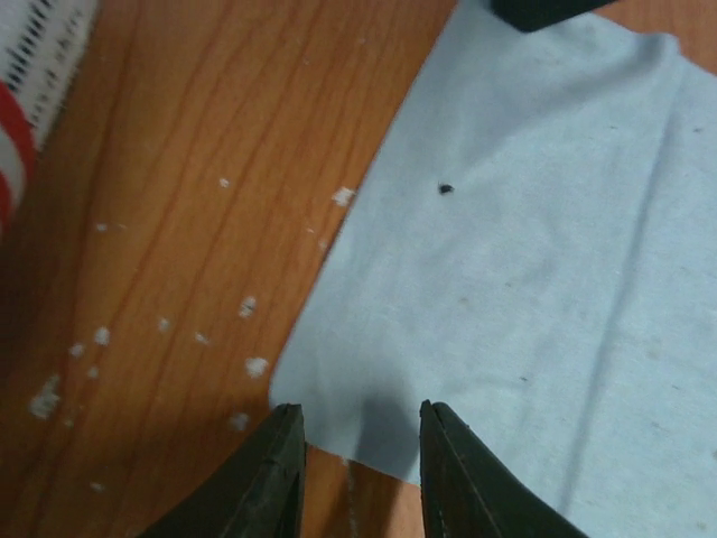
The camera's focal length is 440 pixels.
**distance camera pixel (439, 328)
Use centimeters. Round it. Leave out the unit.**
11

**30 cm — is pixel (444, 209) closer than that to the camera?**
yes

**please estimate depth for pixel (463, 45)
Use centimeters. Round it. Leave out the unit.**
12

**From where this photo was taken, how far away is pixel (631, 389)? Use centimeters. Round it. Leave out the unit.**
11

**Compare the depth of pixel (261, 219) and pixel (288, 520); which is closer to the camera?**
pixel (288, 520)

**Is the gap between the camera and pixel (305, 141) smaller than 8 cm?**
no

